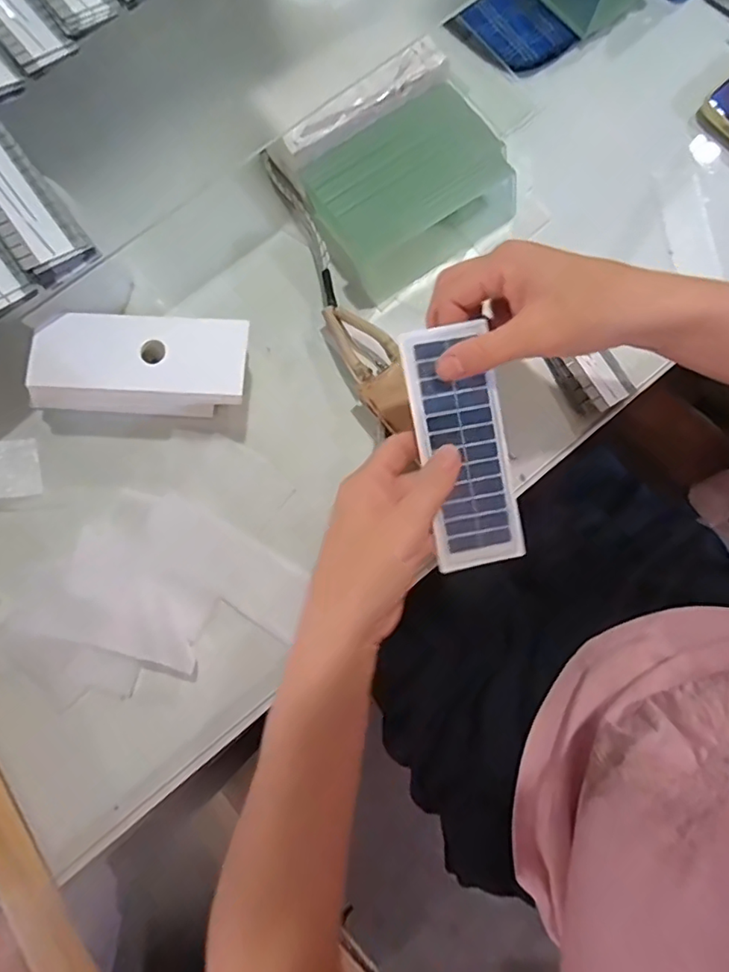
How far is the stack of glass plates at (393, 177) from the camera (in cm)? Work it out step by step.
Opposite edges: (331, 257), (503, 144)
Real size ≈ 15.8 cm
Size in pixels = √((503 − 331)² + (257 − 144)²) = 206 px
Focal length ≈ 560 px
Distance from the camera = focal length × real size / size in pixels = 560 × 15.8 / 206 = 43.0 cm
